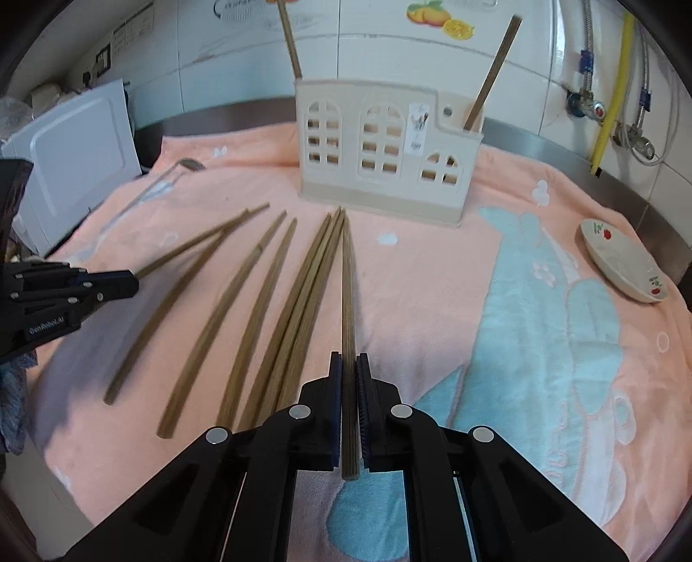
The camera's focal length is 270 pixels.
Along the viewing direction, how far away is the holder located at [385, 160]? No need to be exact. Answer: 24cm.
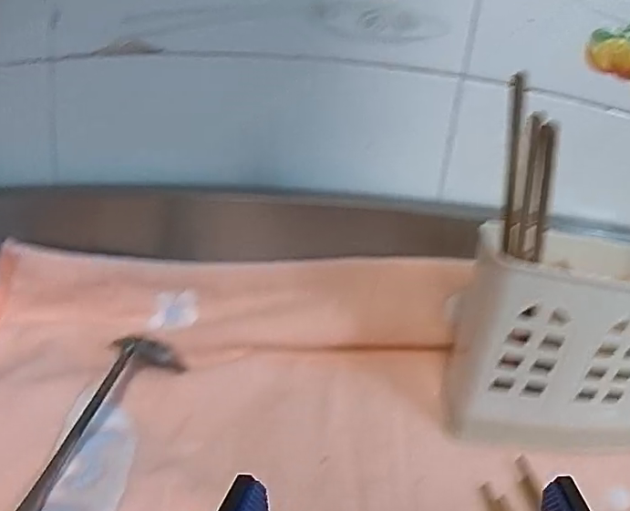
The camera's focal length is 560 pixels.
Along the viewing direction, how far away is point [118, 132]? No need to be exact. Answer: 43cm.
